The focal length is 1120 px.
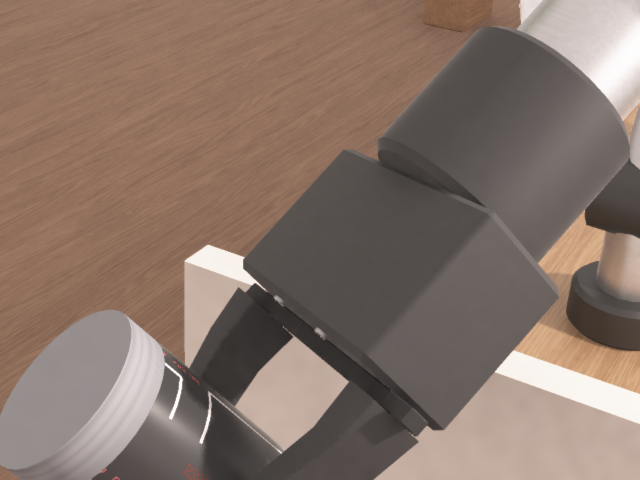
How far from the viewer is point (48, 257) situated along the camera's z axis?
7.597 feet

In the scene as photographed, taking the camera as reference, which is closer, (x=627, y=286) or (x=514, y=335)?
(x=514, y=335)

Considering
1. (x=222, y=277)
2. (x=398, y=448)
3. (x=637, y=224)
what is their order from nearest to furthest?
(x=398, y=448) < (x=222, y=277) < (x=637, y=224)

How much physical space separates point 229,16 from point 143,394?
355.2cm

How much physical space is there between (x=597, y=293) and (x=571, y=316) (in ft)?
0.099

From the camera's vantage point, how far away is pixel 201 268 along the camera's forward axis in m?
0.541

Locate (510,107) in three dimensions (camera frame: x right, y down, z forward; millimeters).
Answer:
(62, -43, 365)

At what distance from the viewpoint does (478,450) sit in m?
0.499

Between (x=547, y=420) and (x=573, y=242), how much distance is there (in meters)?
0.542

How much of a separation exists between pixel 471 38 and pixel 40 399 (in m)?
0.191

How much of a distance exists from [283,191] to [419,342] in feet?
7.578

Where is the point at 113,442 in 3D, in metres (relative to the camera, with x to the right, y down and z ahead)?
(-0.061, 0.060, 0.330)

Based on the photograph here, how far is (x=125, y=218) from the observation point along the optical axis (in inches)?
97.76

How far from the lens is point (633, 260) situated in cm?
82.7

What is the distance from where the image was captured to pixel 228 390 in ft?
1.368

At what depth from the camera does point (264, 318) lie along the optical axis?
0.420m

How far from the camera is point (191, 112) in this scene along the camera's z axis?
303.5cm

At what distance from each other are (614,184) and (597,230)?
216mm

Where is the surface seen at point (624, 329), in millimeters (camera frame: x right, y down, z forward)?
(228, 67, 835)

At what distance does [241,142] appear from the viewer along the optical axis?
2879 millimetres

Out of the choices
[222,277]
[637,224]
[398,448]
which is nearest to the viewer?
[398,448]
